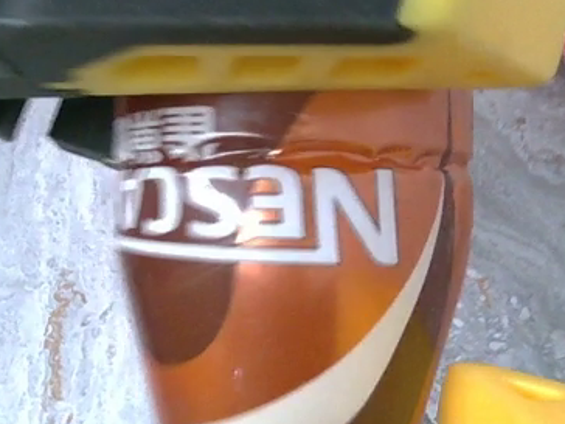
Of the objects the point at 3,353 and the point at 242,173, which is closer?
the point at 242,173

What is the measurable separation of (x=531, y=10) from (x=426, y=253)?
32mm

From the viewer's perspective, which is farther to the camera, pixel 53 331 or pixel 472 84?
pixel 53 331

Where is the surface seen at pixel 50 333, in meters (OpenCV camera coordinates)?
(-0.113, 0.059, 0.286)

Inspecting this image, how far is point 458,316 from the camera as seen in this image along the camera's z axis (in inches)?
9.76

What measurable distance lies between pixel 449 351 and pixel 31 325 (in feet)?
0.633

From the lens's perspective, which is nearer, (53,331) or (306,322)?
(306,322)

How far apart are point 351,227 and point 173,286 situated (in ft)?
0.075

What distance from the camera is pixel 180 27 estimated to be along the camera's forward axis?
52 mm

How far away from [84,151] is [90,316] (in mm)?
183

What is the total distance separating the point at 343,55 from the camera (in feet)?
0.200

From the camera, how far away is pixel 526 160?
285 millimetres

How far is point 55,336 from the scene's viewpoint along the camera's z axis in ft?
0.934

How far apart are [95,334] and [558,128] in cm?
23.4

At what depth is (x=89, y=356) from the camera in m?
0.273

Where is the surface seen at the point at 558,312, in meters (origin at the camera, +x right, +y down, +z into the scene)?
(0.100, 0.037, 0.240)

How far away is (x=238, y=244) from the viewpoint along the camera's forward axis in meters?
0.073

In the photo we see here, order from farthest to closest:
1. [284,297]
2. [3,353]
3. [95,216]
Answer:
[95,216], [3,353], [284,297]

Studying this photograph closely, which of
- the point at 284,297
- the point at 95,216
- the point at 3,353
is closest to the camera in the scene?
the point at 284,297

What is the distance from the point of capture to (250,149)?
74 mm

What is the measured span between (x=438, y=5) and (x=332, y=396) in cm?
4.5

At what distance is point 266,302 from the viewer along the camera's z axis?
0.072 m

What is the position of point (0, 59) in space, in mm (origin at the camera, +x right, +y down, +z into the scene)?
(-28, -15, 56)
